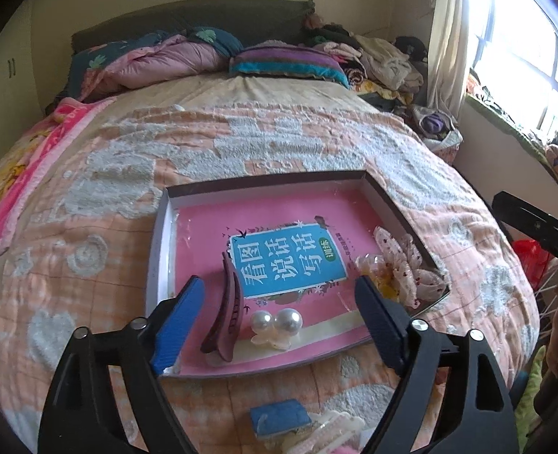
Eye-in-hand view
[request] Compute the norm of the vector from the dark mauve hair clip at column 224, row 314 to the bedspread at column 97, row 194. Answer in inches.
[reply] 12.6 in.
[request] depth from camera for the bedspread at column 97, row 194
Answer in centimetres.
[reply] 29.1 cm.
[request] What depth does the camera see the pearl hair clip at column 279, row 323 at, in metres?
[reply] 0.171 m.
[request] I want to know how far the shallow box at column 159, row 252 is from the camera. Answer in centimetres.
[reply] 21.2 cm.
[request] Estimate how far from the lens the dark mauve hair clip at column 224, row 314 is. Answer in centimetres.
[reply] 17.4 cm.
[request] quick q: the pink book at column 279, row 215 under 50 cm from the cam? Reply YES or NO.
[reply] YES.
